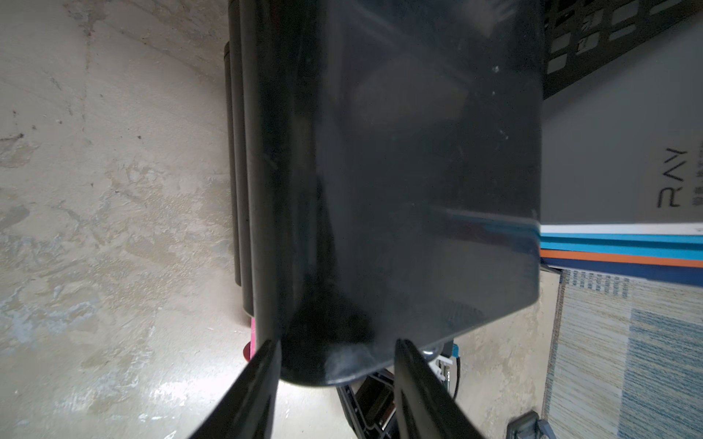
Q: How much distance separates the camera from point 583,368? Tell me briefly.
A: It's roughly 21.4 inches from the lens.
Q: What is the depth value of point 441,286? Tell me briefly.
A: The camera is 5.2 inches from point 441,286.
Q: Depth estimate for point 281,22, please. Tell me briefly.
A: Approximately 3.6 inches.
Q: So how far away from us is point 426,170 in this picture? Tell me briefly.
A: That's 4.9 inches.
